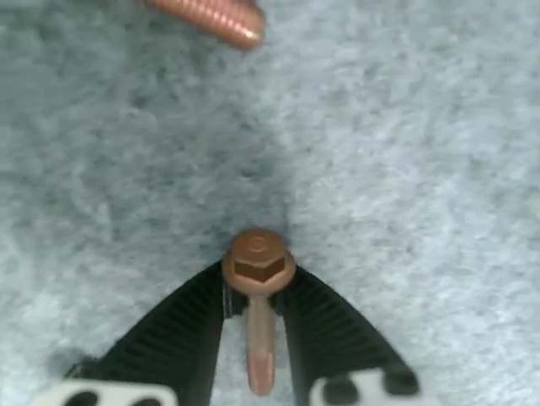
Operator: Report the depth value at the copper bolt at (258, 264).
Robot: 0.089 m
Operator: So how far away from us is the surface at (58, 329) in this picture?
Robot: 0.108 m
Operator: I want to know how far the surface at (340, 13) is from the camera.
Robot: 0.062 m
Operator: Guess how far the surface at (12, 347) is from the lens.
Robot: 0.111 m
